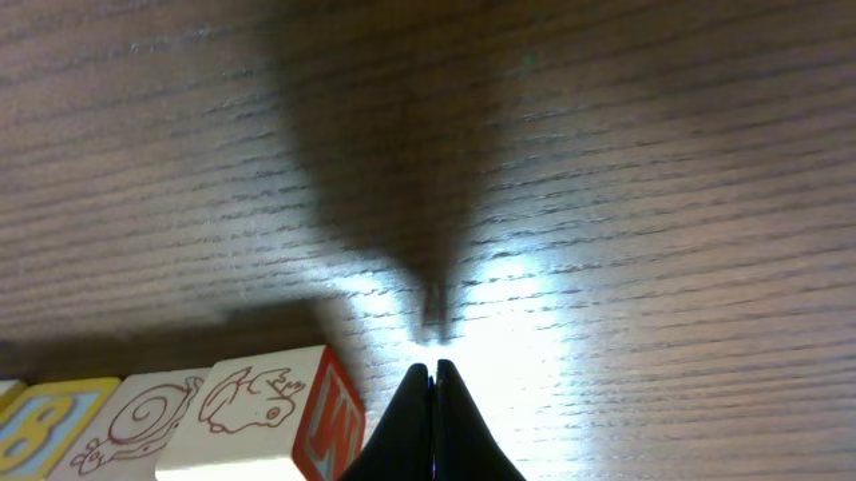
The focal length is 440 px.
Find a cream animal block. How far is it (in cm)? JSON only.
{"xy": [272, 426], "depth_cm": 8.5}
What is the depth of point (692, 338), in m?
0.098
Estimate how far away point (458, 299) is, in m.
0.095
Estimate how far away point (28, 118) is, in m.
0.078
